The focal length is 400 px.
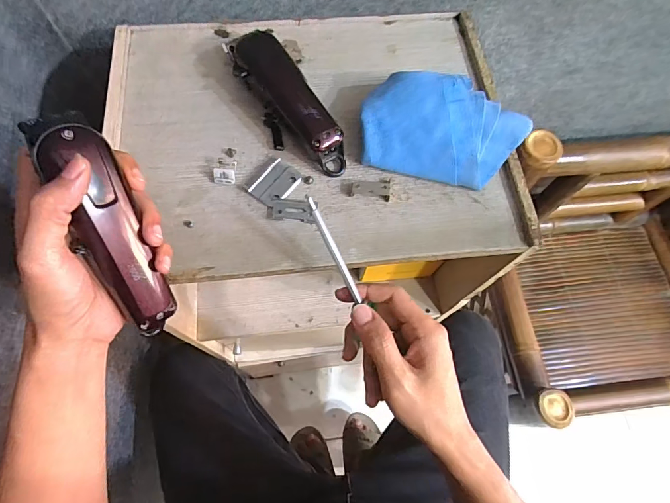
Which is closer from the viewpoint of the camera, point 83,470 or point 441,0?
point 83,470

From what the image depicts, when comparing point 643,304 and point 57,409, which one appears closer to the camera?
point 57,409

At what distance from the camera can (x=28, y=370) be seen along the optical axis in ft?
0.864

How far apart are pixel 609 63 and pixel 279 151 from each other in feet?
1.817

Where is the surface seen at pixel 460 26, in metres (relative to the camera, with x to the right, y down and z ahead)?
(0.144, -0.257, 0.457)

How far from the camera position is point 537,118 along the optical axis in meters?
0.716

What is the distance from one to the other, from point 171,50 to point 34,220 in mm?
288

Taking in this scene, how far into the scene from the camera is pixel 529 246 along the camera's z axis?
363 mm

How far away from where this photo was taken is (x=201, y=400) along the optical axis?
0.630 meters

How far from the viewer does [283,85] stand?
377 mm

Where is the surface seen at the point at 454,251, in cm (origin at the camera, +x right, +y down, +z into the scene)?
(10.9, 0.0, 36.4)

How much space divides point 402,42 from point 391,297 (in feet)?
0.980

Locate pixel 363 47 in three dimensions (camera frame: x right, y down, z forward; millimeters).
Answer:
(32, -228, 446)

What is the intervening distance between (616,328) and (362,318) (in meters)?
0.899

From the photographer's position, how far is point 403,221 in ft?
1.218

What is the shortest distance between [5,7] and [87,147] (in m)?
0.349

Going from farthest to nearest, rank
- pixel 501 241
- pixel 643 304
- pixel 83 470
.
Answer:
pixel 643 304
pixel 501 241
pixel 83 470

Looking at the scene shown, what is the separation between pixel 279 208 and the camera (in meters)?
0.367

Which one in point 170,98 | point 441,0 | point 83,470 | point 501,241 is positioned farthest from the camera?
point 441,0

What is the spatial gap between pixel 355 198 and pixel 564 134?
601 mm

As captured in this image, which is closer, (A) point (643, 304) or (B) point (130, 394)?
(B) point (130, 394)

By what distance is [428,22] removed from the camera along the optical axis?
463 millimetres

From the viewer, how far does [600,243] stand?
1.007 meters
